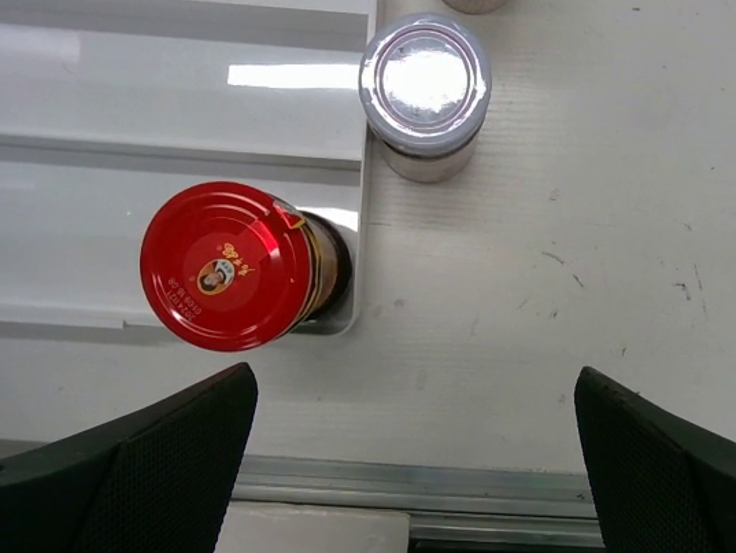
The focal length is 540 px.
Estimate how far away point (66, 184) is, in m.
0.330
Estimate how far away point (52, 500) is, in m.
0.073
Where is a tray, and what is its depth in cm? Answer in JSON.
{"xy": [141, 91], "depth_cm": 32.5}
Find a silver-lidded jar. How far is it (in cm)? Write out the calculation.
Location: (425, 67)
Edges: (361, 98), (489, 98)
Apparent span = 489 − 361 = 128 px
Actual span ≈ 5.8 cm
Distance from the camera = focal length × actual span ÷ apparent span = 540 × 5.8 ÷ 128 = 24.5 cm
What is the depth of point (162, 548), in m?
0.102
